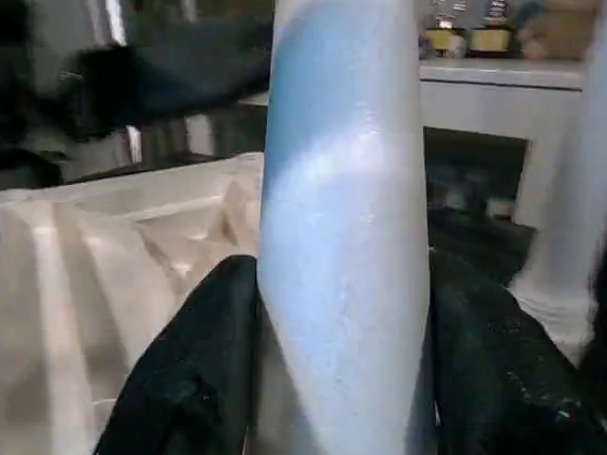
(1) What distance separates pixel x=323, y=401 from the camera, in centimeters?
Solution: About 8.0 centimeters.
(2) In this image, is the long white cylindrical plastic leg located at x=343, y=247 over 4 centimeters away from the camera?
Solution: Yep.
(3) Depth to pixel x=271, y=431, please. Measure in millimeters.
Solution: 84 millimeters from the camera.
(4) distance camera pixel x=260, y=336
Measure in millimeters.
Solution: 90 millimeters.
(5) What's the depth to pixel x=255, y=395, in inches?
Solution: 3.4 inches or so.
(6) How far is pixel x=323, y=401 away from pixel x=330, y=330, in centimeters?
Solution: It comes to 1.4 centimeters.
